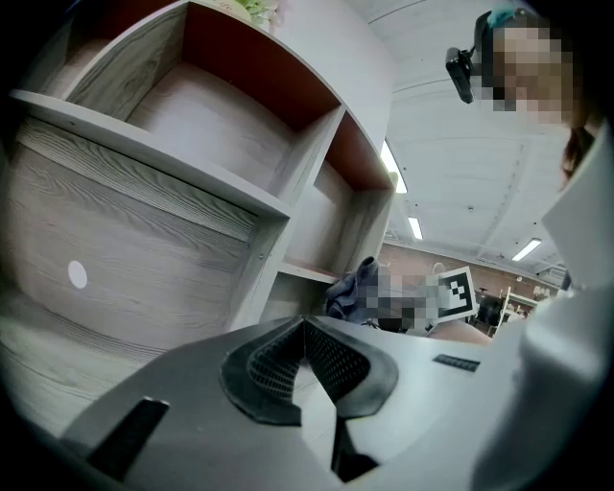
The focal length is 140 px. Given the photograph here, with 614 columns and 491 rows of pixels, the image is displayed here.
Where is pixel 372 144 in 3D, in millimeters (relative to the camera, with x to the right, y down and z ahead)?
(137, -201, 237)

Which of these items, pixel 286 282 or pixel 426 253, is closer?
pixel 286 282

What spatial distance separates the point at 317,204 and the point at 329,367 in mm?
334

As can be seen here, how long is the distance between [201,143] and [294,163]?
0.525 feet

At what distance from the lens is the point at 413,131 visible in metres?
1.235

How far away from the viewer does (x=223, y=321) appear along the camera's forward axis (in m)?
0.236

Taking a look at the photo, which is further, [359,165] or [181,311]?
[359,165]

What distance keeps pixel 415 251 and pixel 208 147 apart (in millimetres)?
5016

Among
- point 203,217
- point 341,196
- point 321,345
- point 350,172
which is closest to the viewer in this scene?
point 321,345

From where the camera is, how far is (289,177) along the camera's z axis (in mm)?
211

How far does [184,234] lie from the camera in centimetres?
19.2

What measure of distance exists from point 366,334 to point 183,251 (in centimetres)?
26.6

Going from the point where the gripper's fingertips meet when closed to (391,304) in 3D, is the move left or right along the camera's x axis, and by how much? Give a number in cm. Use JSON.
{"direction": "right", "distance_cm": 13.3}

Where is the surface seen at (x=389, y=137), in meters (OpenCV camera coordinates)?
(1.130, -1.431, 1.491)

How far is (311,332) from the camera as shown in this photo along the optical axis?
0.094 m

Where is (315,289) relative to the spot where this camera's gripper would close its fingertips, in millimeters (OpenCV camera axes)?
(25, 74, 299)

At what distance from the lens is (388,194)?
13.60 inches

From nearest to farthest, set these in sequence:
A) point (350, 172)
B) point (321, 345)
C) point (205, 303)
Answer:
point (321, 345) → point (205, 303) → point (350, 172)

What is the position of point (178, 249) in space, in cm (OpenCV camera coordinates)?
(-20.1, 0.7, 19.1)

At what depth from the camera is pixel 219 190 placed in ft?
0.525

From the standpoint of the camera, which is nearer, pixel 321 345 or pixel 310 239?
pixel 321 345

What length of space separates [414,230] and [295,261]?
13.951 feet

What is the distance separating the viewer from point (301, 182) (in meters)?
0.179

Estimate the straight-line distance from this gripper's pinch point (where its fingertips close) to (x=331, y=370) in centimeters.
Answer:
4.6

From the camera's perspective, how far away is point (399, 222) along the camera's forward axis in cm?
341.5

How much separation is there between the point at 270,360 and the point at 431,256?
497.4 centimetres

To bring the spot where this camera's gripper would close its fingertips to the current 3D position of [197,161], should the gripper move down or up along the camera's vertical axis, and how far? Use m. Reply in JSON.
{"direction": "up", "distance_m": 0.126}
